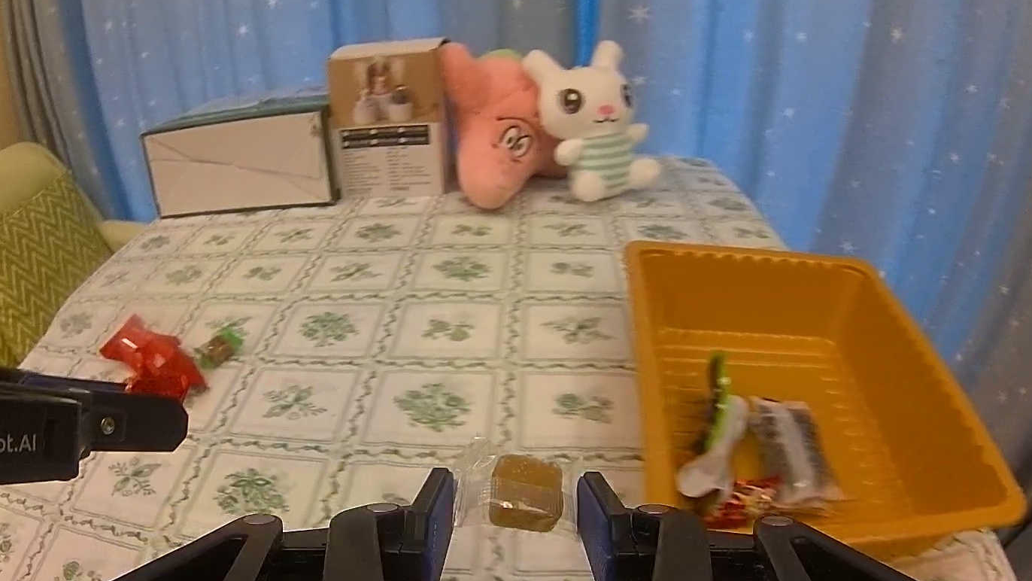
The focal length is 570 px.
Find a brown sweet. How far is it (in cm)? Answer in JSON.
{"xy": [527, 486], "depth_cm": 14.2}
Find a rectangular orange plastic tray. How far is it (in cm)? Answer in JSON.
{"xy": [816, 330], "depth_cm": 42.7}
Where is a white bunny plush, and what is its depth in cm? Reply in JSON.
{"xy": [586, 105], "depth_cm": 58.5}
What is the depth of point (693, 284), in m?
0.425
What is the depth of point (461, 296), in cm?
48.0
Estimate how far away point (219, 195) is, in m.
0.649
